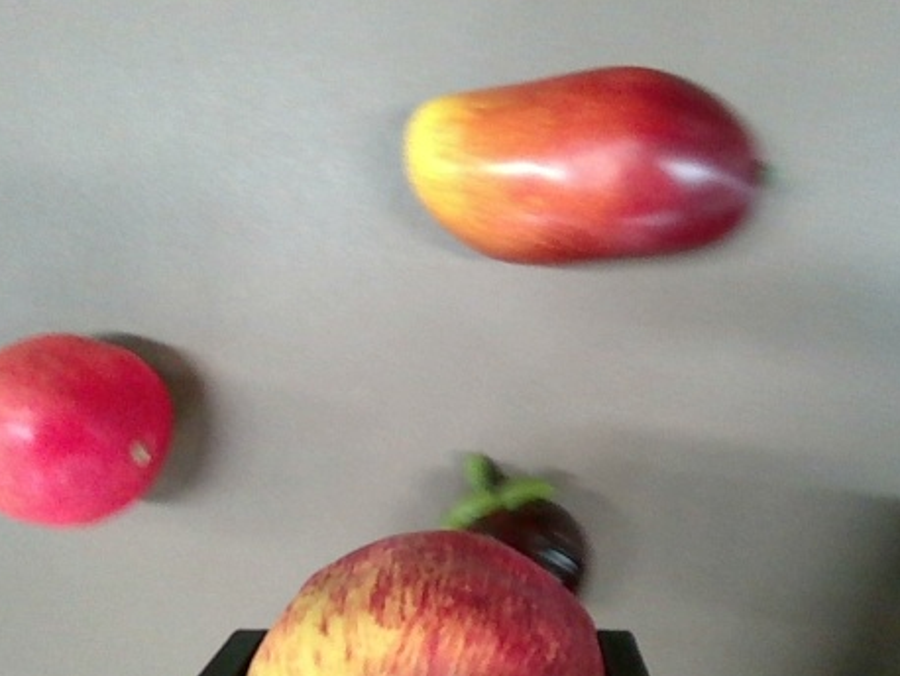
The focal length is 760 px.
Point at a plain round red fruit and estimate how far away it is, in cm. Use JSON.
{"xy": [59, 425], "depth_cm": 27.4}
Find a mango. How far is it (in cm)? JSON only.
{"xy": [584, 166], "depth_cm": 24.1}
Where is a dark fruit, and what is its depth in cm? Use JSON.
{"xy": [519, 519], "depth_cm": 28.6}
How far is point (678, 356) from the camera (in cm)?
30.6
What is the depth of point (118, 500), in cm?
29.8
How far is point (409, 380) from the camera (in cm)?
32.1
